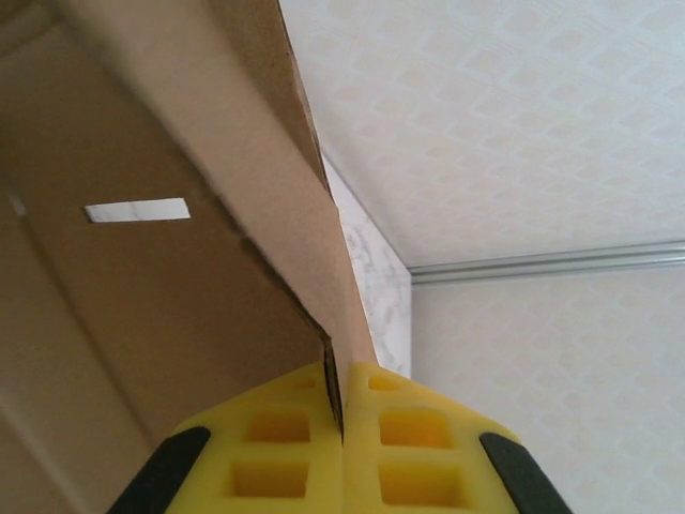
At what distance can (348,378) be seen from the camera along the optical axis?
8.1 cm

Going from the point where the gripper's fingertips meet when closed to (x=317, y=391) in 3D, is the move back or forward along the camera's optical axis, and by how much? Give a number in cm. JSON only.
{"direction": "back", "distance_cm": 1.8}

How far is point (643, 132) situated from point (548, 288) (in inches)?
15.04

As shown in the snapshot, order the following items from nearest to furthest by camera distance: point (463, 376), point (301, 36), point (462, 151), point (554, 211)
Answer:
point (301, 36)
point (462, 151)
point (554, 211)
point (463, 376)

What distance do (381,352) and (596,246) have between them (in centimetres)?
43.6

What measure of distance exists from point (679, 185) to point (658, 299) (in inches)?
9.69

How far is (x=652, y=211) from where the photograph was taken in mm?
608

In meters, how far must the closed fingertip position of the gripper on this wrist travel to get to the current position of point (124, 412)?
0.118

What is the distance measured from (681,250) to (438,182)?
1.473ft

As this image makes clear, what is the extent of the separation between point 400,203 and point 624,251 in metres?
0.413

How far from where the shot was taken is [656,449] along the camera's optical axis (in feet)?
2.055

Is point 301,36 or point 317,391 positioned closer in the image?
point 317,391

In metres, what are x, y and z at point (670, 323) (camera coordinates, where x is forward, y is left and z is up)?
(0.680, -0.540, -0.113)

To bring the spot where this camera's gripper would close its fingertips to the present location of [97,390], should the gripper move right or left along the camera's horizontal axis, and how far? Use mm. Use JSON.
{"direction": "left", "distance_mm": 96}

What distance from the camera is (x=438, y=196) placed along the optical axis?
628 millimetres

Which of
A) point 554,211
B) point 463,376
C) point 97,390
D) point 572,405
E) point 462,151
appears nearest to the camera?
point 97,390

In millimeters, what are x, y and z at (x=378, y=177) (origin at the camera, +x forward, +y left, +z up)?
(599, -53, 111)

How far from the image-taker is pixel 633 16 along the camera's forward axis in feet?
1.129

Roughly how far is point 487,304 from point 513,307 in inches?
1.87

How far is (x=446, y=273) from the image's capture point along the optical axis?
2.813 feet

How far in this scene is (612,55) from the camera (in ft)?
1.241

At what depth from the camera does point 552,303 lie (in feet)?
2.523

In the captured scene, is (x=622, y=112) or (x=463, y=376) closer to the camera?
(x=622, y=112)

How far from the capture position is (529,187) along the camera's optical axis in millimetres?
585

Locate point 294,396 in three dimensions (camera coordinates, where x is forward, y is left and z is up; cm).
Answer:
(7.5, 0.8, -2.5)

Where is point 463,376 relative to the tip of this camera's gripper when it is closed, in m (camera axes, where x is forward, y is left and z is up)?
(0.685, -0.228, -0.196)
